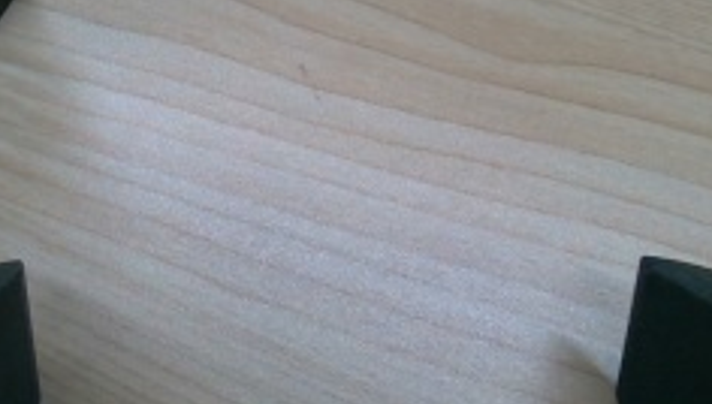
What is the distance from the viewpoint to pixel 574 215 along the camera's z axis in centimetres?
12.7

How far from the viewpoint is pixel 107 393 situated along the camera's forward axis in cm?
10.0

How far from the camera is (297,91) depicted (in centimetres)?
13.4

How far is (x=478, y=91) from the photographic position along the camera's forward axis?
0.456 feet

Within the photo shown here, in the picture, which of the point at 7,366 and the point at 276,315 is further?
the point at 276,315

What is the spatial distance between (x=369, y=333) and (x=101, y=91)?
0.072 meters

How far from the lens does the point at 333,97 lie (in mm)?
135

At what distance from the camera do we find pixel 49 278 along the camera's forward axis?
10.8cm

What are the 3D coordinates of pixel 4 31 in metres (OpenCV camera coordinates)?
(-0.076, -0.037, 0.134)

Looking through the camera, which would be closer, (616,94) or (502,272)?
(502,272)

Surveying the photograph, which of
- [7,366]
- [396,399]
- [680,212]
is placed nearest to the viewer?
[7,366]

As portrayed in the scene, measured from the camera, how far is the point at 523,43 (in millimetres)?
147

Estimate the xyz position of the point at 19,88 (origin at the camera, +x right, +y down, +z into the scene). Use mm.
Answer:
(-69, -23, 127)

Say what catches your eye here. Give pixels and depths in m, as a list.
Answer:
- wood grain (327, 378): 0.106 m

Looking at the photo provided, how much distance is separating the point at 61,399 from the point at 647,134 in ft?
0.392

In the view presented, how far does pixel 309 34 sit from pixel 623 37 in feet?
0.220

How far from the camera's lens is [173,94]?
0.131 m

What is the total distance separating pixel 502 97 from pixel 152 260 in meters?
0.077
